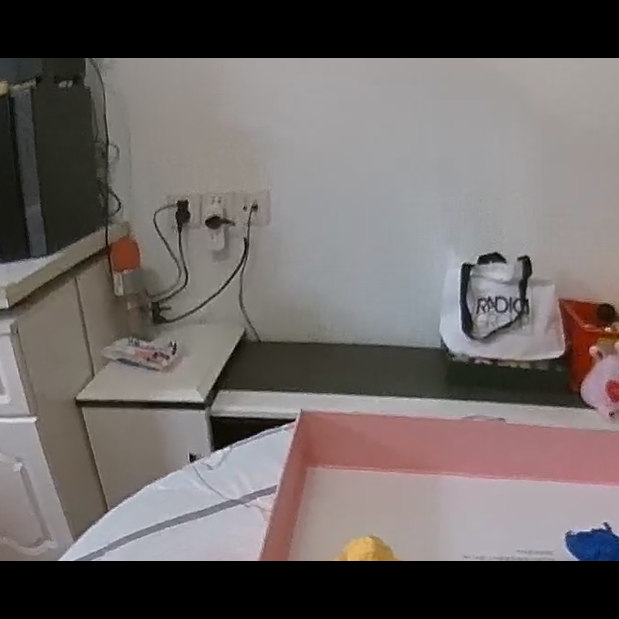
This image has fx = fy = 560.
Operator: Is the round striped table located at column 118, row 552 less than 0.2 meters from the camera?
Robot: No
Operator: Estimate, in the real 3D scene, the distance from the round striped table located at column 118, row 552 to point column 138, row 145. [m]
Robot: Approx. 1.35 meters
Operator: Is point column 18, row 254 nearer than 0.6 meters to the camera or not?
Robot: No
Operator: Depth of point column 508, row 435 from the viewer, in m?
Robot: Approx. 0.37 meters
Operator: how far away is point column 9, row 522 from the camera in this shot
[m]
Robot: Approx. 1.24 meters
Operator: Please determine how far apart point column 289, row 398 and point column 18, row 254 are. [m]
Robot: Approx. 0.71 meters
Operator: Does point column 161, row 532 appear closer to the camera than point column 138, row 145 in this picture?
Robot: Yes
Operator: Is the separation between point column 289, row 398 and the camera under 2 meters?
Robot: Yes
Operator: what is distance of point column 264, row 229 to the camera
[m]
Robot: Approx. 1.52 meters
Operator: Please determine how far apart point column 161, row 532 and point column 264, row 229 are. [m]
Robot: Approx. 1.25 meters
